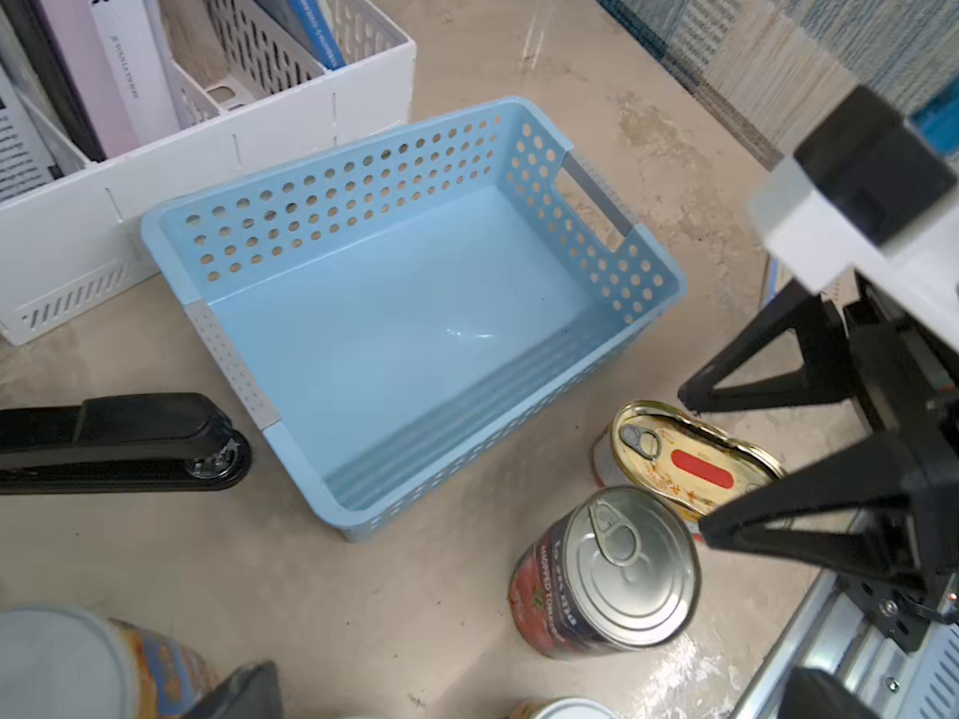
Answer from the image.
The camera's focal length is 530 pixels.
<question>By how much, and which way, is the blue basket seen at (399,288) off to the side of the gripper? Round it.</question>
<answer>About 11 centimetres to the left, I think.</answer>
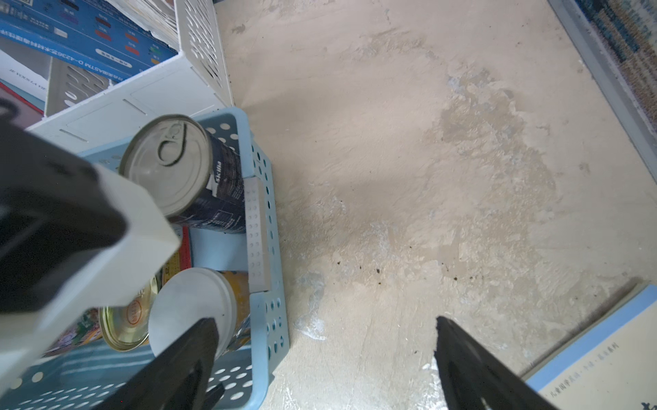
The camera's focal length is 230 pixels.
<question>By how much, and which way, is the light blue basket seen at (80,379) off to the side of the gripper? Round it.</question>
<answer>About 27 centimetres to the left, I think.</answer>
